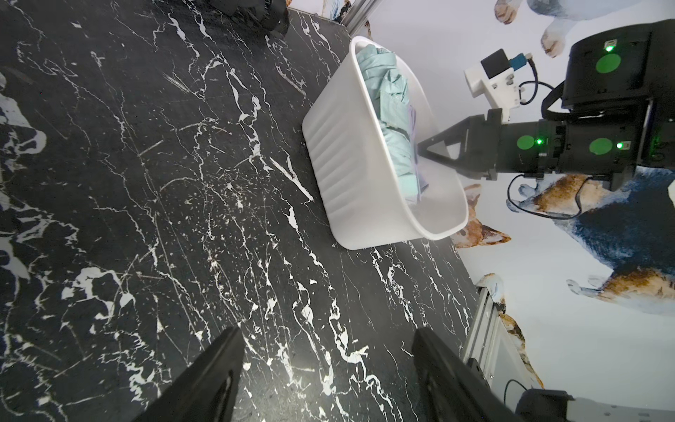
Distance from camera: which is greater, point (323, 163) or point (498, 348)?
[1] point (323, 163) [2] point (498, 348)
[2]
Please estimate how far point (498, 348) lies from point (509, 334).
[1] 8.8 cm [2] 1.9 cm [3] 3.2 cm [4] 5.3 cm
[1]
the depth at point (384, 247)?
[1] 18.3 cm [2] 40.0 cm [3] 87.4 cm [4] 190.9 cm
[2]
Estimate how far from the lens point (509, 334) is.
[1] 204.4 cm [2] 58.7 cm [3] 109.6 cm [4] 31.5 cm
[2]
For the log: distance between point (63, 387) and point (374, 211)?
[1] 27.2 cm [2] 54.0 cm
[1]
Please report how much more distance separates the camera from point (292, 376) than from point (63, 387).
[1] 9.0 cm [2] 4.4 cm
[1]
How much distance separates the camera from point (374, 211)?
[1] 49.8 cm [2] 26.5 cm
[2]
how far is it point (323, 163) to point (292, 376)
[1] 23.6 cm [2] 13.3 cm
[1]
